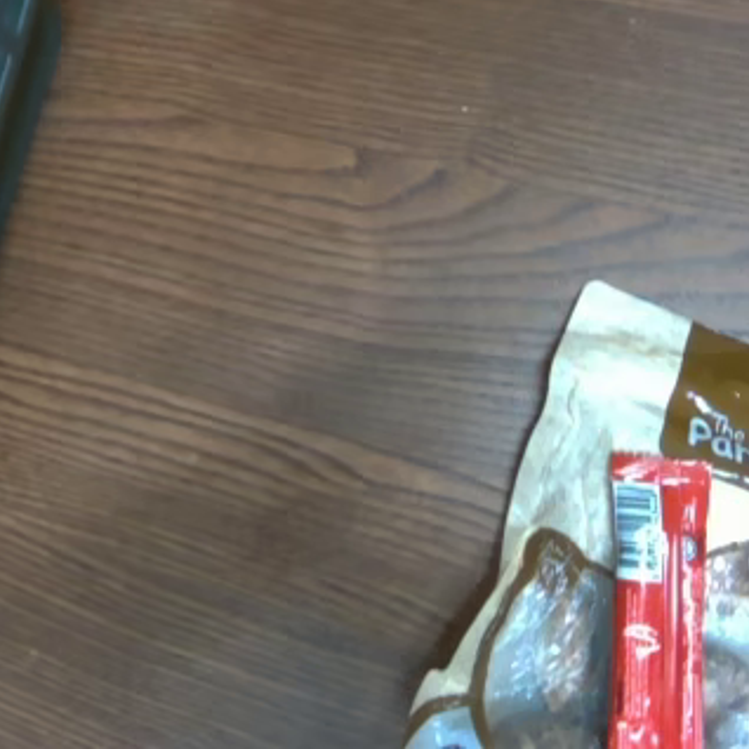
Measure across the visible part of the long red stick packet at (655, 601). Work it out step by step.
Physical size ≈ 2.9 cm
Opposite edges: (617, 601), (704, 602)
Size in pixels = √((704 − 617)² + (602 − 601)²) = 87 px
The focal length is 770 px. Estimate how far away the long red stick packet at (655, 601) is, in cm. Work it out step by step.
Distance from the camera = focal length × physical size ÷ size in pixels = 770 × 2.9 ÷ 87 = 25.7 cm
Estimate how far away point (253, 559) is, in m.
0.311
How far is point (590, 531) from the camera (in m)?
0.273
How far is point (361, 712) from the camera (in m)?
0.295
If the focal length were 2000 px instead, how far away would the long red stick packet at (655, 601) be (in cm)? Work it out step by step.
Distance from the camera = focal length × physical size ÷ size in pixels = 2000 × 2.9 ÷ 87 = 66.7 cm
